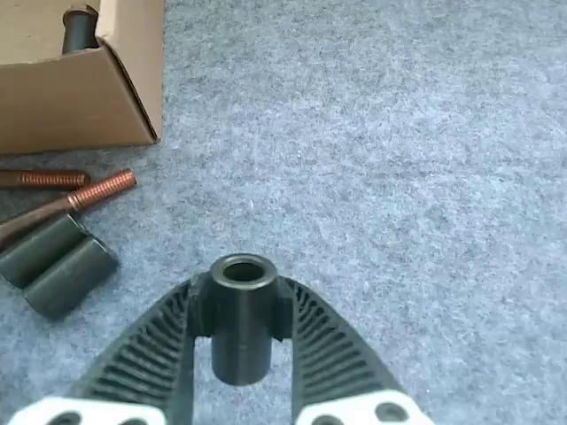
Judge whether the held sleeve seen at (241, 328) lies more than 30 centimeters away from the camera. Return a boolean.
False
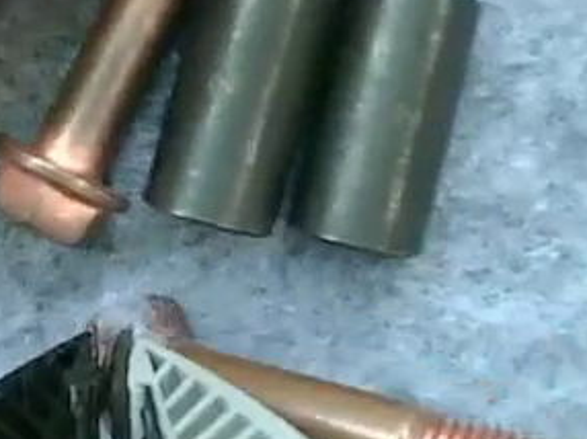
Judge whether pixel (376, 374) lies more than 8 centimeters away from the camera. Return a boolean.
True
